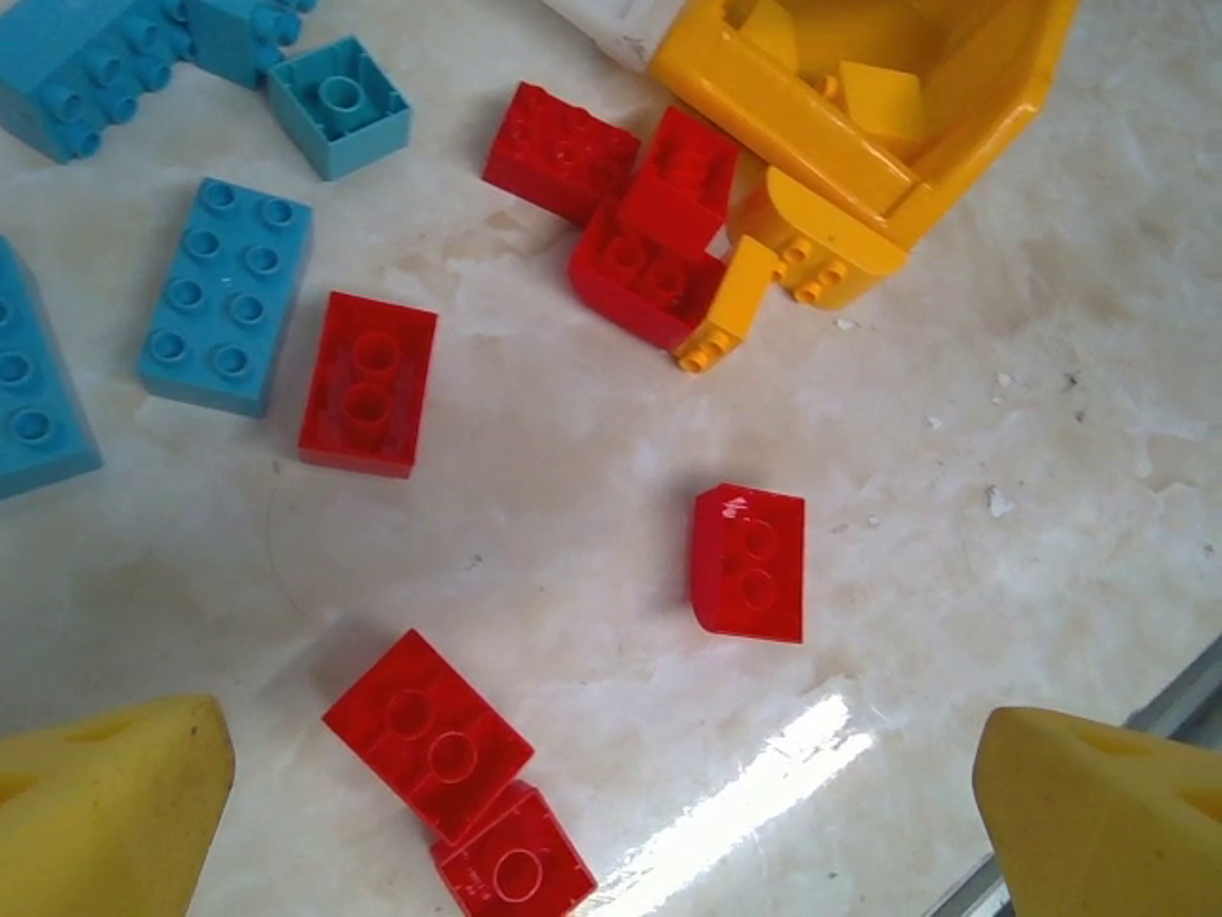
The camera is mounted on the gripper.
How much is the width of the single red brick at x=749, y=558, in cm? 3.7 cm
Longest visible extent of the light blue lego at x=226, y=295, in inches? 2.6 in
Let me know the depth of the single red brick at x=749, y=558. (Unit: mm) 240 mm
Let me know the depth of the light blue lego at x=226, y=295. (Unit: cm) 21.2 cm
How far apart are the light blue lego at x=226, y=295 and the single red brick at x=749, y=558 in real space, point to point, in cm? 17.5 cm
